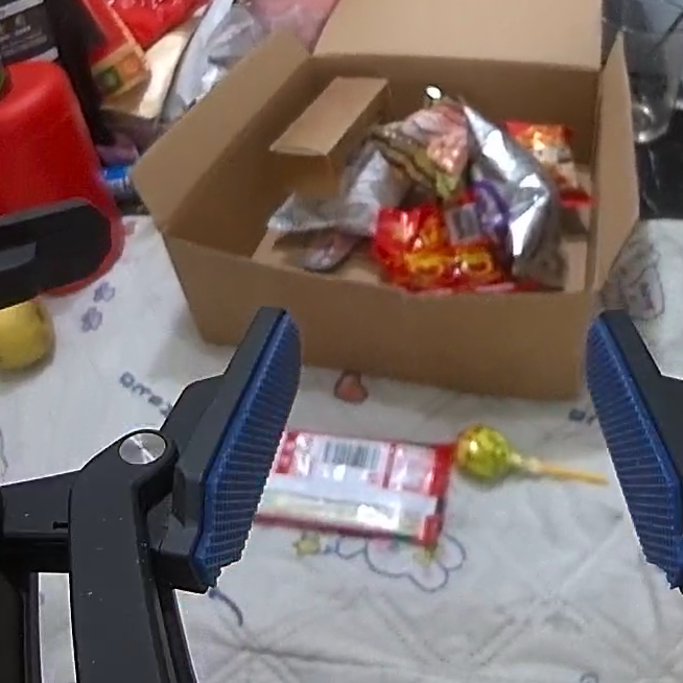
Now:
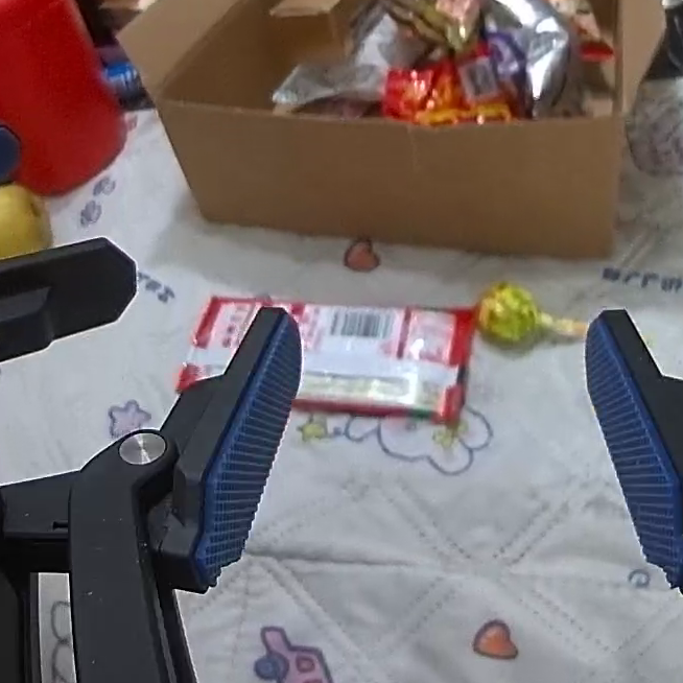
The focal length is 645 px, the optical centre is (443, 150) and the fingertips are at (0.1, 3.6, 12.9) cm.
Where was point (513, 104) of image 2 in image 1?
[494, 253]
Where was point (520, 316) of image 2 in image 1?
[493, 456]
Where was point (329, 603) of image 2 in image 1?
out of view
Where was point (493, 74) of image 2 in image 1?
[477, 221]
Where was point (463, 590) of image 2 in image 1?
out of view
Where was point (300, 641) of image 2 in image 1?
out of view
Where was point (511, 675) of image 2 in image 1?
out of view
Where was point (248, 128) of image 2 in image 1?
[249, 271]
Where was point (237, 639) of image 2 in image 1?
out of view
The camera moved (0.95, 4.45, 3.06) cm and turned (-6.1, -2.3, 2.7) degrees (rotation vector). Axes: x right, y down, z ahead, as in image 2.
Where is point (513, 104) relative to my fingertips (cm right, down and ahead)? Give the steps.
Match in image 1: (494, 253)
Lens distortion: small
Corrected for the turn = (494, 253) rotated by (6.1, 2.3, -2.7) degrees = (523, 181)
Shift in y = 181 - 104 = 77 px
Pixels from centre = 181 - 150 = 31 px
Depth = (focal length · move down - pixels from centre · move ahead) / shift = (645 · 4.45 - 31 · 3.06) / 77 = (2870.25 - 94.86) / 77 = 2775.39 / 77 = 36.0 cm
Right of the camera = (x - centre x) · depth / focal length = (513 - 443) · 36.0 / 645 = 3.9 cm
Down from the camera = (y - centre y) · depth / focal length = (104 - 150) · 36.0 / 645 = -2.6 cm
Offset = (right, down, depth) - fingertips = (3.9, -2.6, 36.0) - (0.1, 3.6, 12.9) = (3.8, -6.2, 23.1) cm
Is that point where the fingertips would close? no
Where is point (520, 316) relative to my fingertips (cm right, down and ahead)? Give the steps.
Match in image 1: (493, 456)
Lens distortion: too large to triangulate
Depth ≈ 27.2 cm
Right of the camera ≈ 3.3 cm
Down from the camera ≈ 7.2 cm
Offset = (right, down, depth) - fingertips = (3.3, 7.2, 27.2) - (0.1, 3.6, 12.9) = (3.2, 3.6, 14.3) cm
Is that point where the fingertips would close? no
